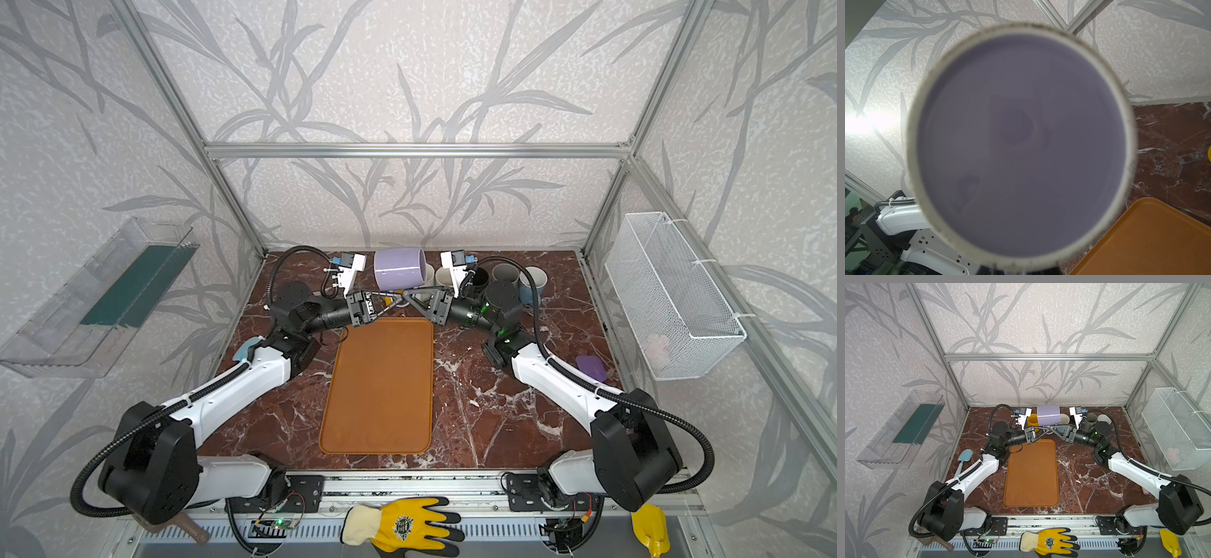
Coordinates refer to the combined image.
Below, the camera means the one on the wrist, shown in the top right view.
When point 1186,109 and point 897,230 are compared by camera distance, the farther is point 1186,109.
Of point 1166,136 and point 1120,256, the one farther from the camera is point 1166,136.
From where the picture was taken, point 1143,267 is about 30.9 cm away.
